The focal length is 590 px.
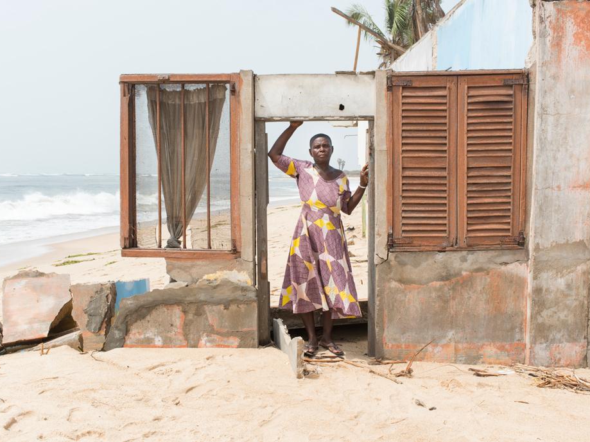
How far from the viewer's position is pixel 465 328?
504cm

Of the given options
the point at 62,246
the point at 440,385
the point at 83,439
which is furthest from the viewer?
the point at 62,246

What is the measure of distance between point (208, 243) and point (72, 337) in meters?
1.40

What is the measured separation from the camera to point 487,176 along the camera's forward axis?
4950 millimetres

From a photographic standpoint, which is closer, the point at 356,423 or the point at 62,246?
the point at 356,423

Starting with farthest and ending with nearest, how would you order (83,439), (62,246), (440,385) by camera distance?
(62,246) → (440,385) → (83,439)

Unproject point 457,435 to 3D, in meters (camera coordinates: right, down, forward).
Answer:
(0.97, 1.28, 3.54)

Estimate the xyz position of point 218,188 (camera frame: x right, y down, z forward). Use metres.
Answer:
(-0.65, -0.28, 5.07)

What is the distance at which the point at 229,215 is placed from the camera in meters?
5.06

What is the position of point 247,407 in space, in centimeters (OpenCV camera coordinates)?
(-31, 121, 388)

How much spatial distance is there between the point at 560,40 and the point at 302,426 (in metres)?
3.56

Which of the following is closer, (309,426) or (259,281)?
(309,426)

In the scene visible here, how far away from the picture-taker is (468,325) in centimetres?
504

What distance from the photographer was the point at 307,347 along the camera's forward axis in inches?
202

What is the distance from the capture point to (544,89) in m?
4.78

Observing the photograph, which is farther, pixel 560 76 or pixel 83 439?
pixel 560 76

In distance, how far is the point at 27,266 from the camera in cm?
1181

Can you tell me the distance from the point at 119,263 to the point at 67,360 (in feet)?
22.8

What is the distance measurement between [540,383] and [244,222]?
8.64ft

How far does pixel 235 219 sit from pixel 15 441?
2346 mm

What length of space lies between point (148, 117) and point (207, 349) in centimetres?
202

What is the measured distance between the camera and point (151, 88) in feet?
16.5

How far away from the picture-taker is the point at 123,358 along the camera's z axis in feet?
15.5
